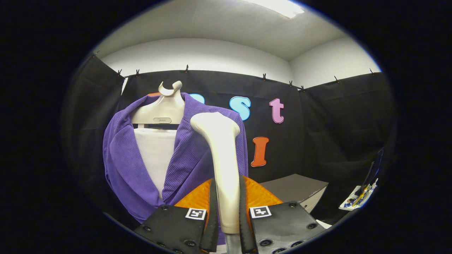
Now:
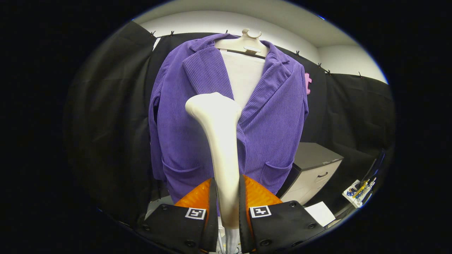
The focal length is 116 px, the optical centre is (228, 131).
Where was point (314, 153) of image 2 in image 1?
[287, 196]
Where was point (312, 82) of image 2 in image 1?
[285, 107]
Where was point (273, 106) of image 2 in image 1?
[191, 185]
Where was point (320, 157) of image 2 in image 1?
[294, 199]
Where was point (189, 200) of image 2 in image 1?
on the gripper
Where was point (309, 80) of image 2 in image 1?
[280, 106]
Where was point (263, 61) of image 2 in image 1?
[175, 135]
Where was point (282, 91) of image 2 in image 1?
[199, 167]
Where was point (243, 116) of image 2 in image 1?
[163, 197]
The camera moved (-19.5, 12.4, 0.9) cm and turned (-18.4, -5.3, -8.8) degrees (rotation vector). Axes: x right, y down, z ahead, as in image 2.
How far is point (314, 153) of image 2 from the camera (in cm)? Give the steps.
In image 1: (287, 196)
Lens distortion: too large to triangulate
Estimated depth ≈ 51.7 cm
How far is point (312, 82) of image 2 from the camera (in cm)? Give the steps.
In image 1: (285, 107)
Lens distortion: too large to triangulate
Estimated depth ≈ 100.3 cm
